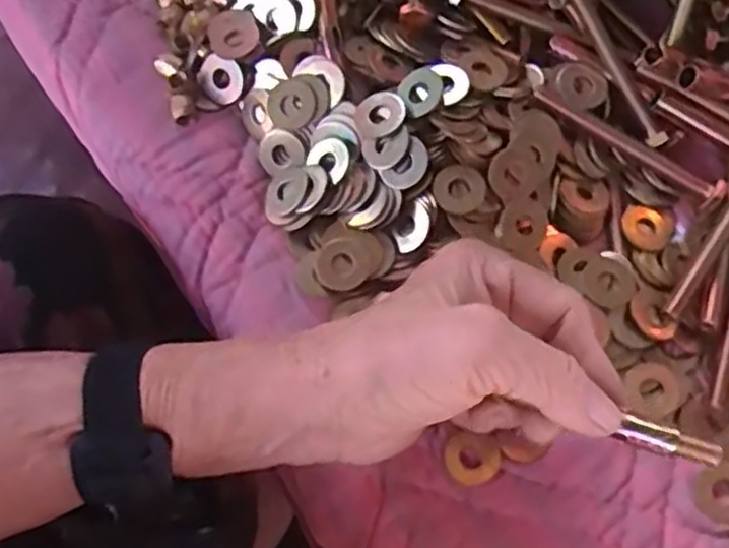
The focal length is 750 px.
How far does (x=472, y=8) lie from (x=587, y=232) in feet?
0.423

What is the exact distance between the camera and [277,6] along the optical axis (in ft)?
1.223

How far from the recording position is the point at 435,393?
0.784 ft

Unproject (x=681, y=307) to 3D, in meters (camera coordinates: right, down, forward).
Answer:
(0.145, 0.015, 0.344)

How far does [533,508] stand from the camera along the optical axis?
324 mm

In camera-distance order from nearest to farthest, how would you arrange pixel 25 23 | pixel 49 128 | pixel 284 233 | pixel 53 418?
pixel 53 418 → pixel 284 233 → pixel 25 23 → pixel 49 128

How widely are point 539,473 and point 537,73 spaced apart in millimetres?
196

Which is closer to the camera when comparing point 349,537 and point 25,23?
point 349,537

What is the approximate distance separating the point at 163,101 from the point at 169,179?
0.139 feet

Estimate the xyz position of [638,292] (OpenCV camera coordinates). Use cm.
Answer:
(12.7, 0.8, 35.0)

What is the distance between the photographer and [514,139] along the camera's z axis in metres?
0.352

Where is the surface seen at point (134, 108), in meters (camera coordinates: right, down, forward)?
(-0.118, -0.085, 0.380)

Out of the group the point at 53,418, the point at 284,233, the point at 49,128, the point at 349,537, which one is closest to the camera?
the point at 53,418

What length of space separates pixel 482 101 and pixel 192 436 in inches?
8.09

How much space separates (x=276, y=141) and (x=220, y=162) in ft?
0.099

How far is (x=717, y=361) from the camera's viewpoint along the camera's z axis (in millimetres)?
342

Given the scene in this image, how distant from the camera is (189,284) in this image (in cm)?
35.9

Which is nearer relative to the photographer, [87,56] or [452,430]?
[452,430]

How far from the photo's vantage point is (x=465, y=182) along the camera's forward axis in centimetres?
35.2

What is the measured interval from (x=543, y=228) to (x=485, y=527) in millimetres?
137

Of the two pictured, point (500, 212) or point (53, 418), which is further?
point (500, 212)

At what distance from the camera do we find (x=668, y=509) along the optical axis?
0.328 metres

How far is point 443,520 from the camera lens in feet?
1.043
